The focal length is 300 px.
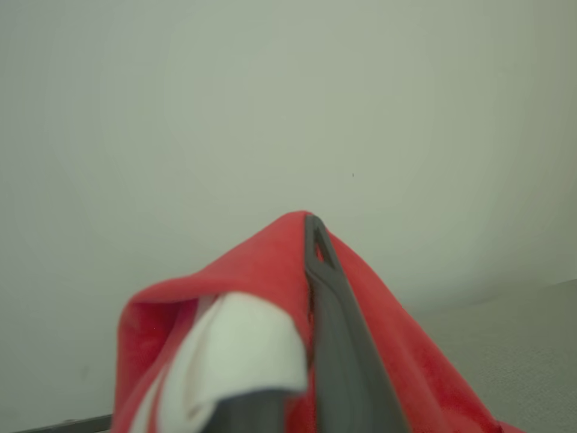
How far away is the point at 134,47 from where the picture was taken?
0.468 meters

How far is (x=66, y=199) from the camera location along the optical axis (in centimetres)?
52.5

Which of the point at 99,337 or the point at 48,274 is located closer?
the point at 48,274

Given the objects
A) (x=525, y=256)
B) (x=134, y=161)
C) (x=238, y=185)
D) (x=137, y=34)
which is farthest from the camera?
(x=525, y=256)

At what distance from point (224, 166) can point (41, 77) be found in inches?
12.43

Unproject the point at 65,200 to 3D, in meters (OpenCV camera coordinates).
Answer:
(-0.397, -0.028, 0.525)

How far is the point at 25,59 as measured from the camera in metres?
0.432

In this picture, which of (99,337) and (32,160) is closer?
(32,160)

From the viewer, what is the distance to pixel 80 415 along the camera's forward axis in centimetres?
69.9

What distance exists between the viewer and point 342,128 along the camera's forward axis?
633mm

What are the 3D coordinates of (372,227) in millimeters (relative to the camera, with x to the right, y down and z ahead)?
(216, 28, 758)

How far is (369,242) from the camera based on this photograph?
0.772m

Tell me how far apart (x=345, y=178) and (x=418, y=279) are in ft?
1.379

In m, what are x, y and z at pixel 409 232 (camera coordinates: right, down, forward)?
(0.325, 0.043, 0.801)

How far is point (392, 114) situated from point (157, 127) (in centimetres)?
48.4

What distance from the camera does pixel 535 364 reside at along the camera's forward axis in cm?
44.7

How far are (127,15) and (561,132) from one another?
1026 mm

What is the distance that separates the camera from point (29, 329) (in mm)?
587

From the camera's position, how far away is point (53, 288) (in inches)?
22.59

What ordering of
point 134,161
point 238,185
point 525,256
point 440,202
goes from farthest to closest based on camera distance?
point 525,256, point 440,202, point 238,185, point 134,161

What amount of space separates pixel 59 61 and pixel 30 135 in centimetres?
12.9

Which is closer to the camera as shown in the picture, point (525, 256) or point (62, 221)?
point (62, 221)

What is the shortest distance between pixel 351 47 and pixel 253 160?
288mm
